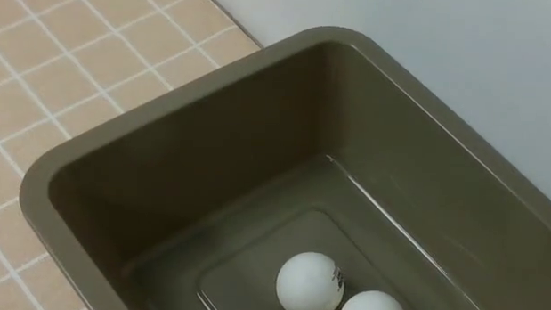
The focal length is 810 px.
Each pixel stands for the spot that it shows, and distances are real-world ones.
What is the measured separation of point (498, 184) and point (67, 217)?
0.233 metres

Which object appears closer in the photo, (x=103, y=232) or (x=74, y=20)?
(x=103, y=232)

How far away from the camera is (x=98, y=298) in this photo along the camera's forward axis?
1.282ft

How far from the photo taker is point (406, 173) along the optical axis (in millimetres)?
513

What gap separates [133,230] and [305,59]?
0.151m

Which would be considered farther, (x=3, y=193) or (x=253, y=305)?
(x=3, y=193)

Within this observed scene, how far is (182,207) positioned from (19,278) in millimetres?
103

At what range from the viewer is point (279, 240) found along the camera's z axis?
0.528 metres

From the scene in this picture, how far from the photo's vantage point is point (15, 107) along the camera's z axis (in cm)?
59.5

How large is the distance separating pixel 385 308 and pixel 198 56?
273mm

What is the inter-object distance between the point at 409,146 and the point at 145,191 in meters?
0.164

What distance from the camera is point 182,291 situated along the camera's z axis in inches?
19.70

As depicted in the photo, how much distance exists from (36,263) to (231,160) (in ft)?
0.436

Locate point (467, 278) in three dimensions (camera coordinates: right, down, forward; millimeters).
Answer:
(121, 78, 496)

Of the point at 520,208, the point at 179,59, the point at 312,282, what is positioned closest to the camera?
the point at 520,208

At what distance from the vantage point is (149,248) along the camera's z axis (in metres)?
0.519

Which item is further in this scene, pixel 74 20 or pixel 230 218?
pixel 74 20

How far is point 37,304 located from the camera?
0.492 metres

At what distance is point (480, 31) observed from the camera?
436 mm

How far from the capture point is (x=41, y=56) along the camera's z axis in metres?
0.629

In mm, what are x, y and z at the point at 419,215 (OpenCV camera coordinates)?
(93, 39, 515)

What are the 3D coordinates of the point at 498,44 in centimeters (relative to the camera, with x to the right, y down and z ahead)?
(12.0, -6.0, 42.8)

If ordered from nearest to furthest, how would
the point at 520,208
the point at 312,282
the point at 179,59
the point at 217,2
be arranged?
the point at 520,208, the point at 312,282, the point at 179,59, the point at 217,2
